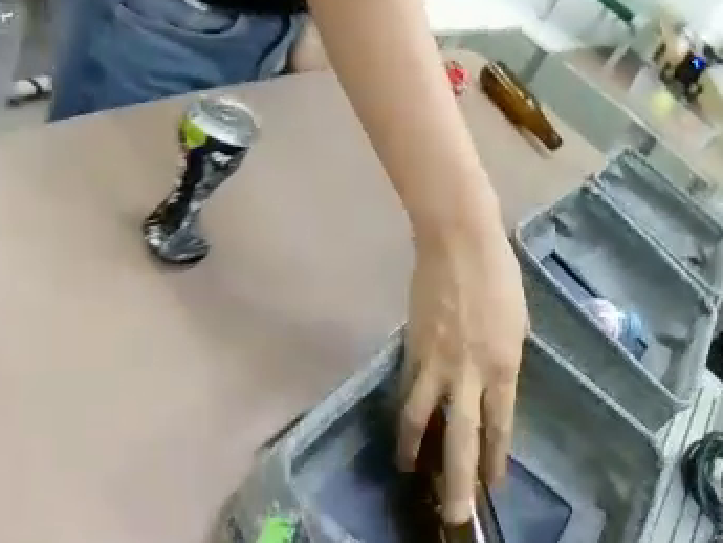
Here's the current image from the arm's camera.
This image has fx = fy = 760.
depth from camera for the point at (474, 395)
In m, please. -> 0.457
Please report the distance between the lens and the point at (457, 466). In m, please. -> 0.451
Estimate depth: the point at (711, 147). In m, please. -> 2.132
From this vantage point, how far off is the point at (462, 315)? In m, please. -> 0.456
What's the as-the-crow-flies distance from the point at (457, 466) to the point at (420, 55)? In m, please. -> 0.259
Camera distance of the point at (195, 107)? In m, please. -> 0.513
I want to know how far the point at (420, 55) is from the camera. In m, please. -> 0.473
